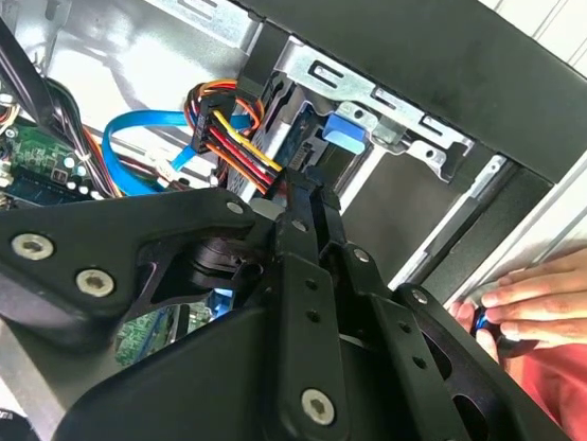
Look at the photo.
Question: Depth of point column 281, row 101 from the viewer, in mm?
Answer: Approx. 202mm.

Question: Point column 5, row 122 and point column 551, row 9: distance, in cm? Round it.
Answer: Approx. 39cm.

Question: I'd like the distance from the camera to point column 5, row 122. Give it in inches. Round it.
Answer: Approx. 11in.

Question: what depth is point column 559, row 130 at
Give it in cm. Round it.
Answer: Approx. 16cm.

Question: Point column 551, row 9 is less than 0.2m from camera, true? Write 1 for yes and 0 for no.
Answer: 0

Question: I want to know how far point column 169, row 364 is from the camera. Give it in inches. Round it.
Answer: Approx. 3in.

